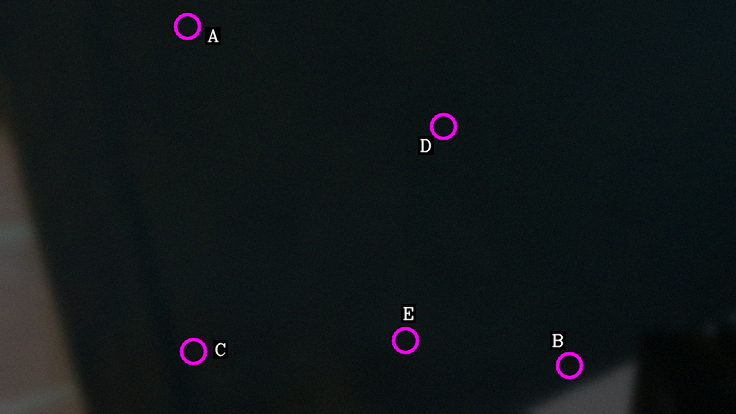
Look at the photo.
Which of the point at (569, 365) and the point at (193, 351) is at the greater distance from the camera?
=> The point at (569, 365).
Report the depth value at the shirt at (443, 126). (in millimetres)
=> Roughly 209 mm.
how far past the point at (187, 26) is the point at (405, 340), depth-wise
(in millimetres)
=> Roughly 28 mm.
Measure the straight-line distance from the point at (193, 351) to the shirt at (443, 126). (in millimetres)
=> Roughly 83 mm.
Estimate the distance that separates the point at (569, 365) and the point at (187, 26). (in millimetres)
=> Roughly 139 mm.
